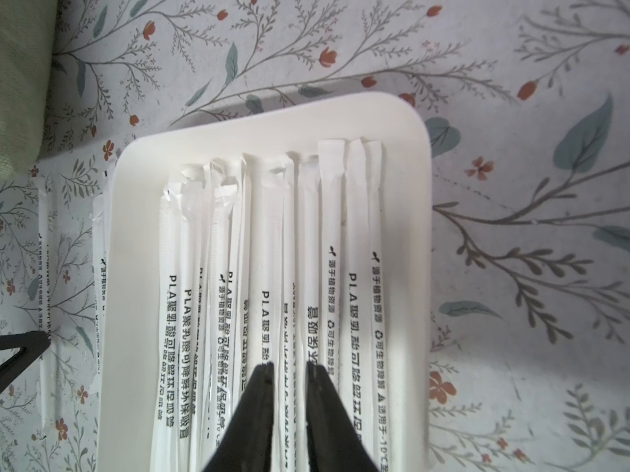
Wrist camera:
Guess how far the box at [410, 204] is from the lens. A rough figure will do. Answer: 14cm.
what is distance of the straws at [274, 245] to the camera
A rough figure will do. Answer: 16cm.
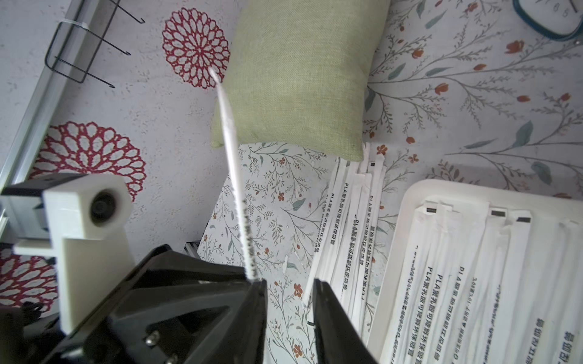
Guess how far the surface at [156, 266] is from the lens. A rough figure will do. Answer: 13cm.
what is distance of the surface at [508, 79] to the camera
A rough figure will do. Answer: 24cm.
